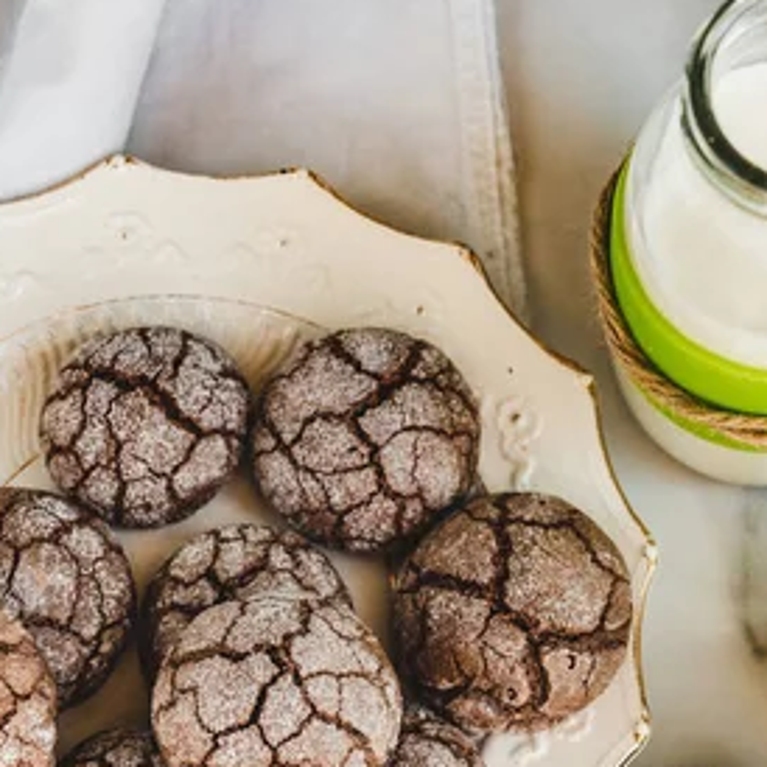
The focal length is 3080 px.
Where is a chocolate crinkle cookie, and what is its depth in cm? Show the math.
Position in the image: (275, 712)
Endpoints: (155, 723), (401, 698)
Apparent span = √((401 − 155)² + (723 − 698)²) = 247 px
True span ≈ 4.6 cm
Depth = focal length × true span / apparent span = 3080 × 4.6 / 247 = 57.4 cm
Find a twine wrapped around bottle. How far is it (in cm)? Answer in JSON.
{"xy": [737, 421], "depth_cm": 60.1}
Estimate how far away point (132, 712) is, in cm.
62.6
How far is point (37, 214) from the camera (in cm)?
62.9
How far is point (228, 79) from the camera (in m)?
0.660
